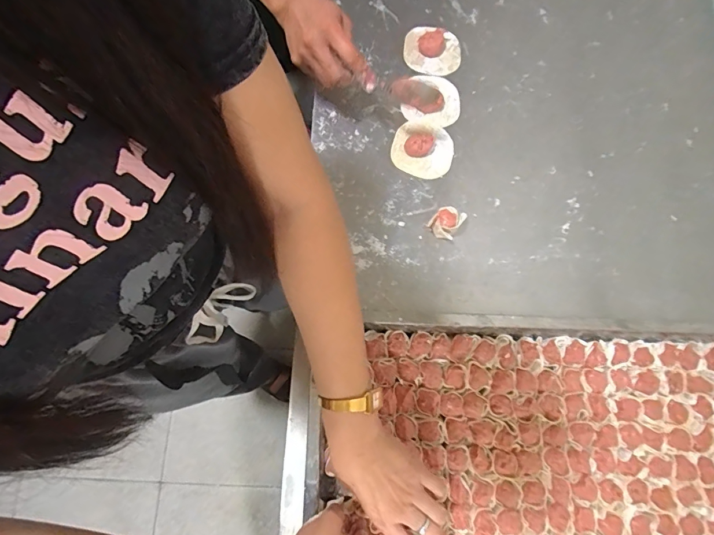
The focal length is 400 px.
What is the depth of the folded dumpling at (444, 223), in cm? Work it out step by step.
Edge pixels: (454, 207), (436, 237)
Physical span ≈ 4.5 cm
Span in pixels = √((454 − 436)² + (237 − 207)²) = 35 px
Distance = focal length × physical span / span in pixels = 400 × 4.5 / 35 = 51.4 cm
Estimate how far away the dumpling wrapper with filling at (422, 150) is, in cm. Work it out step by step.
Edge pixels: (389, 151), (454, 151)
Physical span ≈ 8.6 cm
Span in pixels = 454 − 389 = 65 px
Distance = focal length × physical span / span in pixels = 400 × 8.6 / 65 = 52.9 cm
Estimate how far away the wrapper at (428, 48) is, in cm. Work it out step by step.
Edge pixels: (403, 51), (461, 51)
Physical span ≈ 8.4 cm
Span in pixels = 461 − 403 = 58 px
Distance = focal length × physical span / span in pixels = 400 × 8.4 / 58 = 57.9 cm
